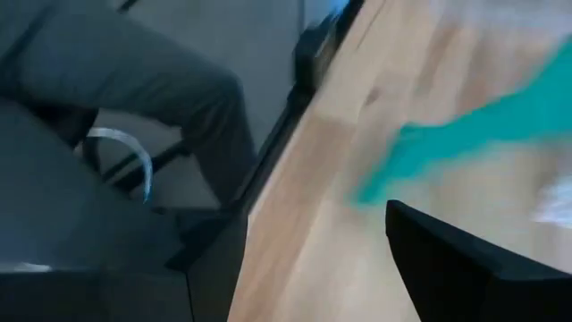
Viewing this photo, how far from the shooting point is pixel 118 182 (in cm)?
99.8

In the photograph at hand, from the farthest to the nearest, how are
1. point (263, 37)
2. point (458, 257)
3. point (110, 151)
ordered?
point (263, 37) > point (110, 151) > point (458, 257)

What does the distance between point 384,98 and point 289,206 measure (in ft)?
0.510

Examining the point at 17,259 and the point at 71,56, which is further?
the point at 71,56

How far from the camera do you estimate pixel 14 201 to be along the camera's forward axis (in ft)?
1.193

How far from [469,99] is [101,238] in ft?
1.648

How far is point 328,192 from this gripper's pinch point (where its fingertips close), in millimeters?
150

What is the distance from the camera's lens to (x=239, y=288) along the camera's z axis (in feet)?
0.721

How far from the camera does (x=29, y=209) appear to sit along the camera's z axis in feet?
1.215

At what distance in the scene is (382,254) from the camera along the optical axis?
0.231 meters

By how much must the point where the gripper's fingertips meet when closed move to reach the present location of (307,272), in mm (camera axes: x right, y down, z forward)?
(2, 67, 116)

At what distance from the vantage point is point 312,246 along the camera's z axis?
235 mm

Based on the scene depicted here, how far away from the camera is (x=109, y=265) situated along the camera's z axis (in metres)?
0.409

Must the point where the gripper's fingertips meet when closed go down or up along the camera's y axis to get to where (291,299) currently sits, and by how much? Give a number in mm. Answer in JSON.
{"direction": "down", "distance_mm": 84}

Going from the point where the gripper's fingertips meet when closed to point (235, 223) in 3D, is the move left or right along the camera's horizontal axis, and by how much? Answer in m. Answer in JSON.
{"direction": "left", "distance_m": 0.027}

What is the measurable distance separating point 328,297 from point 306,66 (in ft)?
0.658

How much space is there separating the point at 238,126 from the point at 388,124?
0.361 m

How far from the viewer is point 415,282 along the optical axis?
0.280 ft

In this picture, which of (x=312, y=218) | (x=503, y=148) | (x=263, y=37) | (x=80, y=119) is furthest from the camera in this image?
(x=263, y=37)

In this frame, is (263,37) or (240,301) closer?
(240,301)

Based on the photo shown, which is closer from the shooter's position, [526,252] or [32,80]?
[526,252]

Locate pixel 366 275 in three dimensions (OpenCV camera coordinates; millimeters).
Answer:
(59, 87, 223)

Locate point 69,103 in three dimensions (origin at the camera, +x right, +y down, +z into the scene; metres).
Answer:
(-0.360, -0.096, 0.466)

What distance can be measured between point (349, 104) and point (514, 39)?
0.230m

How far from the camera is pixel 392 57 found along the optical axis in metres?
0.336

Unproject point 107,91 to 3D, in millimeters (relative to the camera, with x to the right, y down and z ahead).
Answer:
(-300, -116, 471)

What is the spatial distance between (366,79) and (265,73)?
3.623ft
